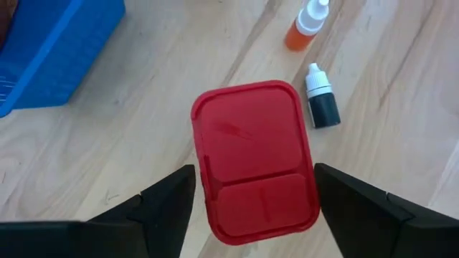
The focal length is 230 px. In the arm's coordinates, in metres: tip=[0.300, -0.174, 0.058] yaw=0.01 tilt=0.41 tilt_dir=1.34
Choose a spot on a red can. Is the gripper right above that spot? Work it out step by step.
Red can: pixel (255, 161)
Going straight down, the gripper lands at: (252, 171)
Gap right in the picture ≈ -0.002 m
Gap up in the picture ≈ 0.006 m
Picture right, in the arm's axes = (cos(yaw), sin(yaw)) = (cos(0.01), sin(0.01)) = (1.000, 0.010)
Picture up, in the arm's axes = (-sin(yaw), cos(yaw)) = (-0.010, 1.000)
Move = gap right × picture right + gap up × picture up = -0.002 × (1.000, 0.010) + 0.006 × (-0.010, 1.000) = (-0.002, 0.006) m
Target = tip + move = (0.300, -0.174) + (-0.002, 0.006) = (0.298, -0.168) m
Length of the move = √((-0.002)² + 0.006²) = 0.006 m
Lined up (within 0.02 m)? 0.006 < 0.02, so yes
